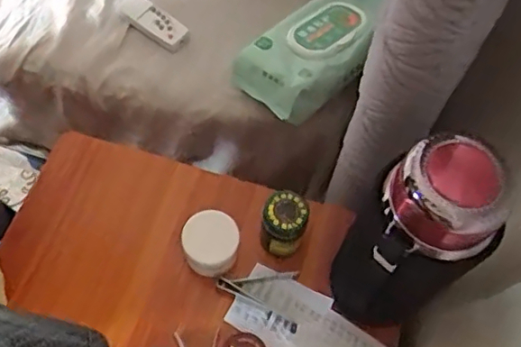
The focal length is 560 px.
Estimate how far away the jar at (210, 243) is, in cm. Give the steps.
Edges: (211, 209), (211, 278)
Physical size: about 6.7 cm
Size in pixels = 278 - 209 = 69 px
Depth = focal length * physical size / size in pixels = 560 * 6.7 / 69 = 54.4 cm
